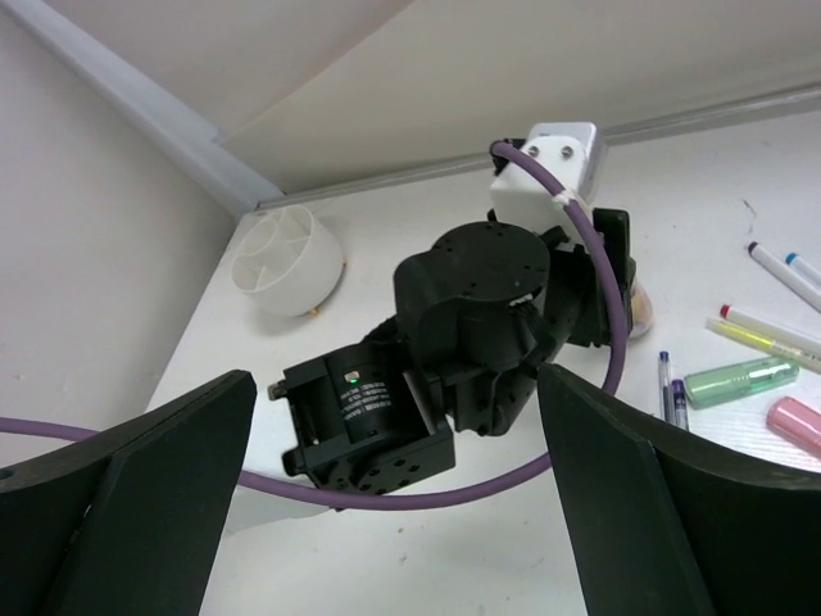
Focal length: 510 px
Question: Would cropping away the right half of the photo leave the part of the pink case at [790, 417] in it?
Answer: no

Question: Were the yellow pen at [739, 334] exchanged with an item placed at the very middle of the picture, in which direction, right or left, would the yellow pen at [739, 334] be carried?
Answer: left

